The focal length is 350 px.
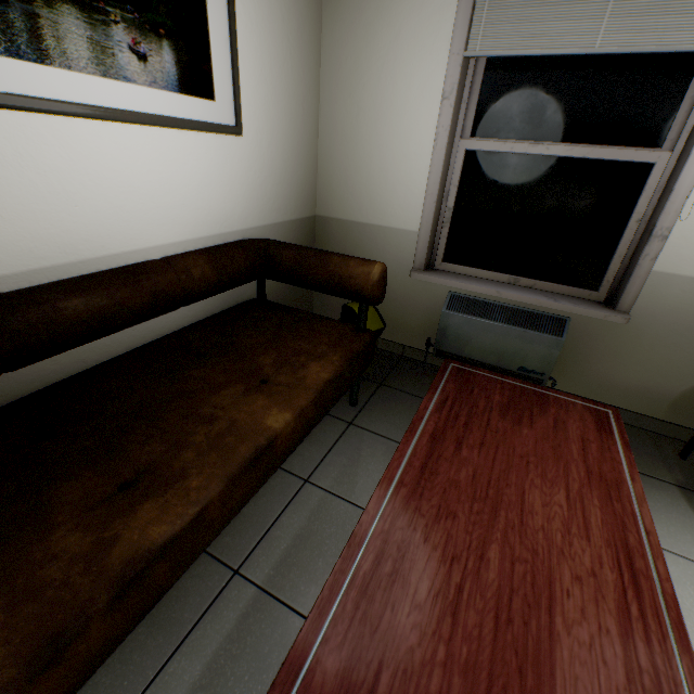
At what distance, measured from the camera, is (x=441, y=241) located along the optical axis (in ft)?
8.30

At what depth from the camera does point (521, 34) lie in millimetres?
1798

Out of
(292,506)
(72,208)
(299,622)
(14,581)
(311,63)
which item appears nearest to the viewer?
(14,581)

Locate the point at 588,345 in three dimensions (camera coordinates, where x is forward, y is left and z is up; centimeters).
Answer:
(228, -158, 1)

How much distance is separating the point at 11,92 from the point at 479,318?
2.44 metres

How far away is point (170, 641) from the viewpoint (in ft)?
3.76

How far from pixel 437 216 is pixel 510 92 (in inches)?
30.8

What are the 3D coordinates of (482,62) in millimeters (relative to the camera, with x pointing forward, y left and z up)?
(2066, -804, 1695)

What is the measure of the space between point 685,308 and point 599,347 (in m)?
0.46

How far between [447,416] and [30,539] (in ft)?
4.43

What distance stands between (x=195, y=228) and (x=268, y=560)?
1.60m

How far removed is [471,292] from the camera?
8.13 feet

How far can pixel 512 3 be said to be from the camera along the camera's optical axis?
5.80 feet

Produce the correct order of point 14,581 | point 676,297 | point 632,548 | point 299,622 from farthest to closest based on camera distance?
1. point 676,297
2. point 299,622
3. point 632,548
4. point 14,581

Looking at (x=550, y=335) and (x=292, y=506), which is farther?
(x=550, y=335)

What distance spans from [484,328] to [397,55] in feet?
5.86

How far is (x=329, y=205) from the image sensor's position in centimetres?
270

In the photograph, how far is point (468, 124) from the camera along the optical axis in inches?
87.3

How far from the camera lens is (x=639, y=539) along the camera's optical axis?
1.02 metres

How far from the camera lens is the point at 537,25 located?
1758 mm

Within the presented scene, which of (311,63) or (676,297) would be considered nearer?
(676,297)

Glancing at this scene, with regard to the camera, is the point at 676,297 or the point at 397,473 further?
the point at 676,297

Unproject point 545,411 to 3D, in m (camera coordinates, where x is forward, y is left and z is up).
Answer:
(1.53, -0.87, -0.28)
